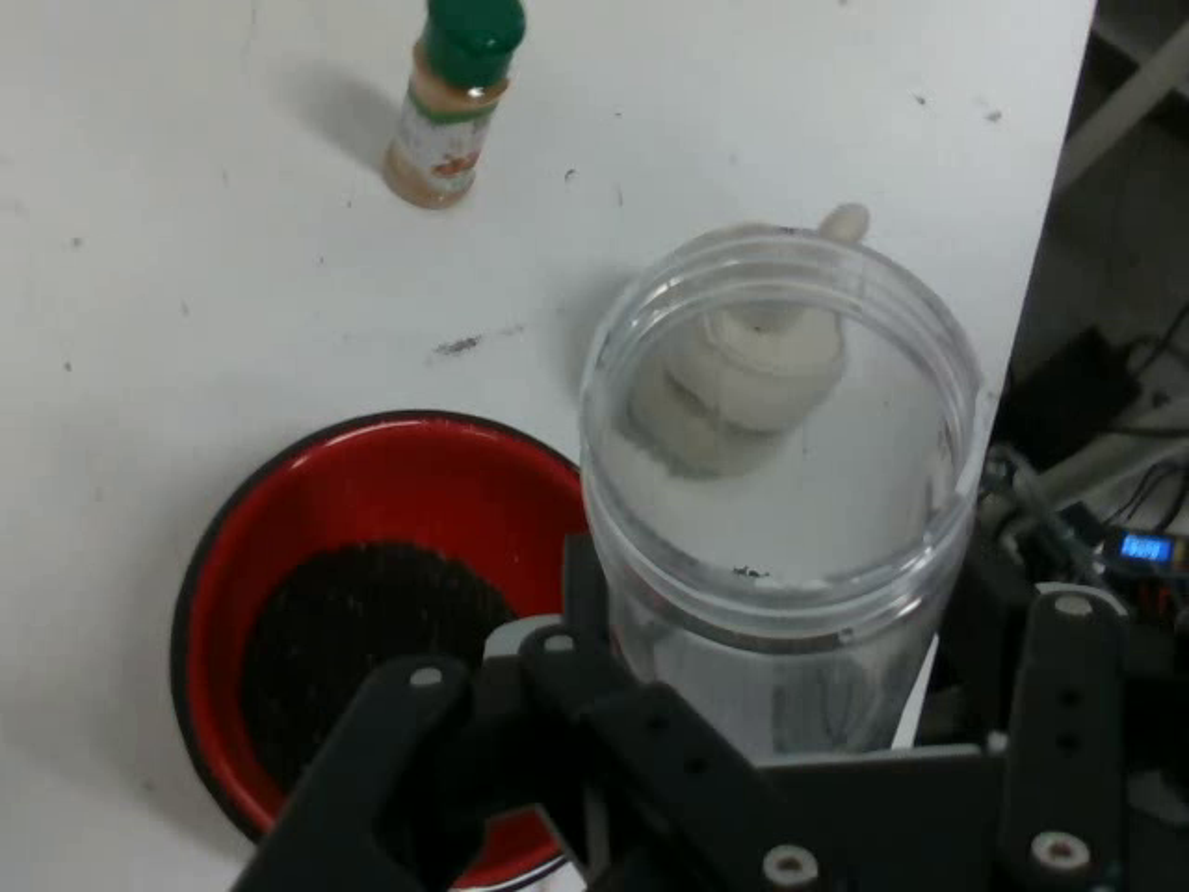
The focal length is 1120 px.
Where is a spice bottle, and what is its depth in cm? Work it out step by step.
Position in the image: (469, 41)
Endpoints: (408, 84), (494, 110)
Apparent span = sqrt((494 - 408)^2 + (110 - 84)^2) = 90 px
Physical span: about 3.3 cm
Depth = focal length * physical span / apparent span = 1120 * 3.3 / 90 = 41.1 cm
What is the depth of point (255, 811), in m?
0.313
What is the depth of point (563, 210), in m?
0.500
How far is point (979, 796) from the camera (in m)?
0.113
